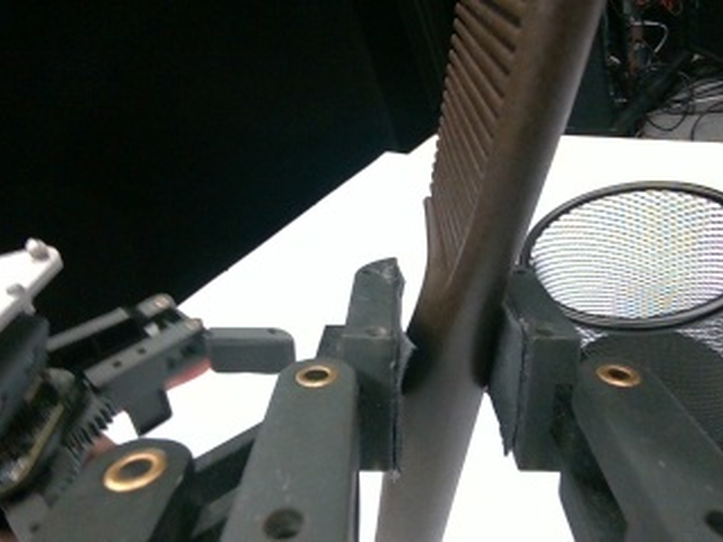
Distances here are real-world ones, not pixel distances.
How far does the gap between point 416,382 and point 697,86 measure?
210.4 centimetres

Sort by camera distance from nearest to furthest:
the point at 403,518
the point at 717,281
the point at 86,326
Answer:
1. the point at 403,518
2. the point at 717,281
3. the point at 86,326

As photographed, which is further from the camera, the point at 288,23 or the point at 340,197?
the point at 288,23

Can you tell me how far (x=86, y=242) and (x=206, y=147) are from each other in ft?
0.921

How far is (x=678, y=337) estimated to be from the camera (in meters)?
0.159

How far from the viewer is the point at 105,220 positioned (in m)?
0.917

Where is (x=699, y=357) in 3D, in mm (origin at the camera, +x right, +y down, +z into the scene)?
(121, 31, 166)

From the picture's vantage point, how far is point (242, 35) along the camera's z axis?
1007mm

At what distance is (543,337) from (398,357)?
0.023m

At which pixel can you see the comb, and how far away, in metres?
(493, 179), 0.070 metres

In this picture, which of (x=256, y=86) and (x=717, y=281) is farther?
(x=256, y=86)

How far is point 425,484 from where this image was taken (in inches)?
4.10

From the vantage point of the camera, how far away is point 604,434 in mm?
60

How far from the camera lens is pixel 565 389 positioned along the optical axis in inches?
2.90

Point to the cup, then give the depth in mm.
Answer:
(649, 281), 209 mm

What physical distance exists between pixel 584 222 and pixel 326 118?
1039mm

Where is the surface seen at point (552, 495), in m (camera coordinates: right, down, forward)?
(0.088, 0.104, 0.220)

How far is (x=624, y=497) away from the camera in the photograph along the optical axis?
0.053m

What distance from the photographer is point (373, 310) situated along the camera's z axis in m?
0.086
